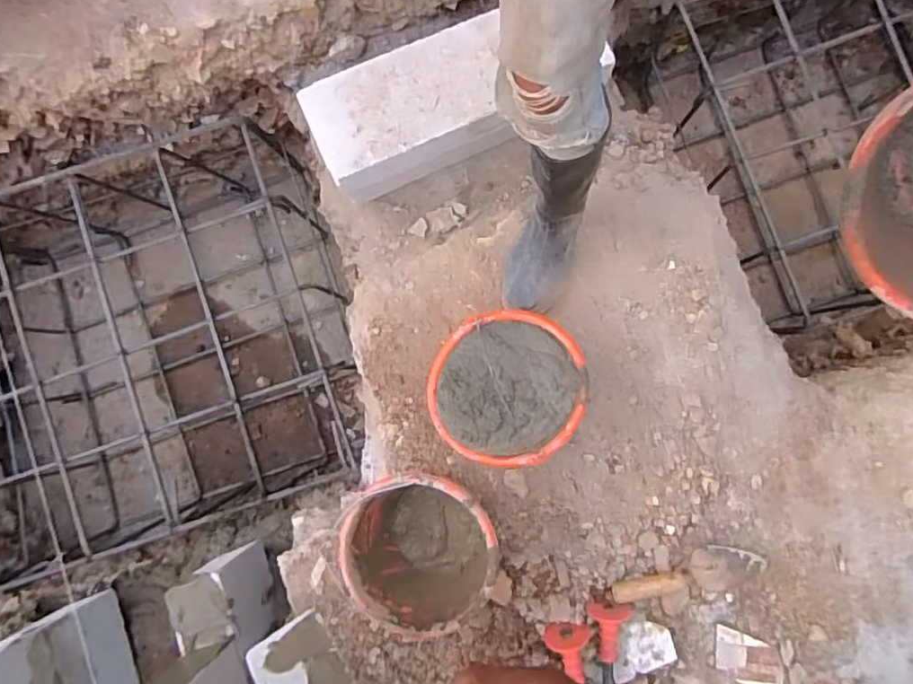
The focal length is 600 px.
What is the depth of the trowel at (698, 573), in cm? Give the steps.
Edges: (605, 593), (766, 560)
True size: about 28.9 cm
Apparent size = sqrt((766 - 605)^2 + (593 - 560)^2) = 164 px
Depth = focal length * true size / apparent size = 600 * 28.9 / 164 = 105.7 cm
